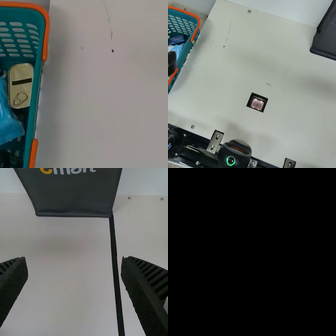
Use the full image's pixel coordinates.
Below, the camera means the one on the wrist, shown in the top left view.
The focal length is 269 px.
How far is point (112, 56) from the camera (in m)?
0.496
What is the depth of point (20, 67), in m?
0.580
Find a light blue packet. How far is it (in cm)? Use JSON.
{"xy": [1, 117], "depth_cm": 52.4}
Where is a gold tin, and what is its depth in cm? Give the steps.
Position in the image: (21, 86)
Edge pixels: (20, 64), (20, 108)
Span in pixels = 108 - 64 = 44 px
Physical span ~ 9.7 cm
Distance from the camera = focal length * physical span / span in pixels = 269 * 9.7 / 44 = 59.3 cm
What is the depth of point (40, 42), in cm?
43.8
